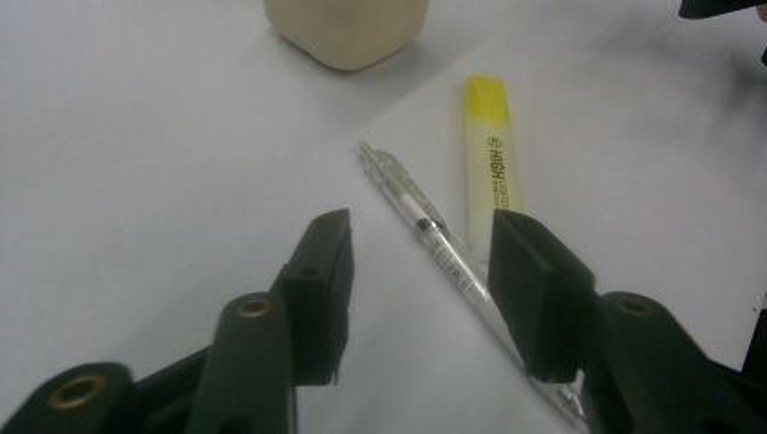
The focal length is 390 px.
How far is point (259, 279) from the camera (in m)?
0.155
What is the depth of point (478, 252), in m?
0.168
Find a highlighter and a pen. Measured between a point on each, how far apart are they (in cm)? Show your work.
Highlighter: pixel (494, 194), depth ≈ 17.6 cm
Pen: pixel (384, 167), depth ≈ 18.6 cm
Gap in the image plane ≈ 5.1 cm
Depth gap = 18.6 - 17.6 = 1.0 cm
Straight-line distance = √(gap in the image plane² + depth gap²) = √(5.1² + 1.0²) = 5.2 cm
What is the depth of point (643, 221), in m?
0.201
